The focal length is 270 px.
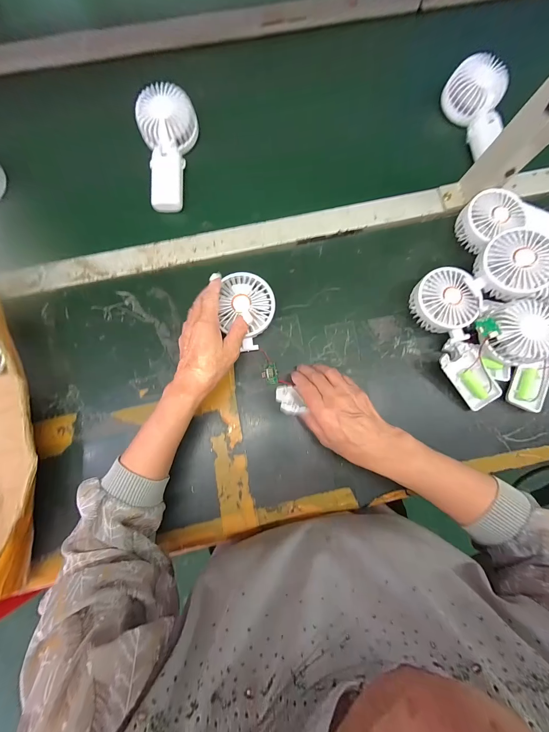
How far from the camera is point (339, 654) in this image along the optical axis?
196mm

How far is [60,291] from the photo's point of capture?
398mm

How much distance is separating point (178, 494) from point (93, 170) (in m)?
0.757

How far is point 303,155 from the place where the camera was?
0.661 m

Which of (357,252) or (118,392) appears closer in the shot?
(118,392)

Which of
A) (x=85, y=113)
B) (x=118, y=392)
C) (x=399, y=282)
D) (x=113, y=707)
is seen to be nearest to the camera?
(x=113, y=707)

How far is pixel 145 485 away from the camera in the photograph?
292 millimetres

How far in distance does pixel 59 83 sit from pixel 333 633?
0.960 metres

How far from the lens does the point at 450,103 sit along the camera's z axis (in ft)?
1.465

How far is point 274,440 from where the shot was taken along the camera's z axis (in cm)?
38.1

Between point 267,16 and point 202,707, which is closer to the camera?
point 202,707

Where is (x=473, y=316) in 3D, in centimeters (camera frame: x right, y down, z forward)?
(27.2, -6.8, 37.0)

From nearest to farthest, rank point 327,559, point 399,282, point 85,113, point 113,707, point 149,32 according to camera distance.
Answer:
1. point 113,707
2. point 327,559
3. point 399,282
4. point 149,32
5. point 85,113

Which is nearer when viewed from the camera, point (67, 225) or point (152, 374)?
point (152, 374)

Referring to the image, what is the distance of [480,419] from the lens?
1.261 feet

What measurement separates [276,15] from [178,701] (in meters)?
0.862

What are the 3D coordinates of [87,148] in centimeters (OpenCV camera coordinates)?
(-42.7, -49.7, 61.6)

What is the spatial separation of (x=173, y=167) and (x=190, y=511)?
1.647 feet

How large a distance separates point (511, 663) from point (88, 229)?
95.4 cm

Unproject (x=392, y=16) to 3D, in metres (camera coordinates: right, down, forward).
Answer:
(0.217, -0.639, 0.494)

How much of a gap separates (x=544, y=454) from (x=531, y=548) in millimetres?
185

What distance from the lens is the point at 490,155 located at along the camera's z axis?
0.363m

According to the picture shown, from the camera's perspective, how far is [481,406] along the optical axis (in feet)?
1.247
